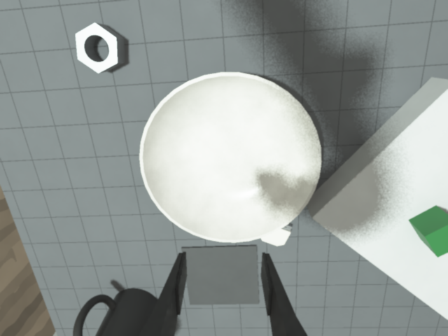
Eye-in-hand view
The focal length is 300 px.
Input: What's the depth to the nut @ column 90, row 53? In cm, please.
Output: 29.1 cm from the camera.
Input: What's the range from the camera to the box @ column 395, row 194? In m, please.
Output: Roughly 0.302 m from the viewpoint.
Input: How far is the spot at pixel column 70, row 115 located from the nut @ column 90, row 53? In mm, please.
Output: That's roughly 76 mm.
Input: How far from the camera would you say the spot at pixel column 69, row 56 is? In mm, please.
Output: It's about 305 mm away.
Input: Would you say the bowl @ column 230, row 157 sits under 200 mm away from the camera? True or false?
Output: False
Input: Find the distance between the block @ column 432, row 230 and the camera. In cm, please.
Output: Approximately 28.4 cm.
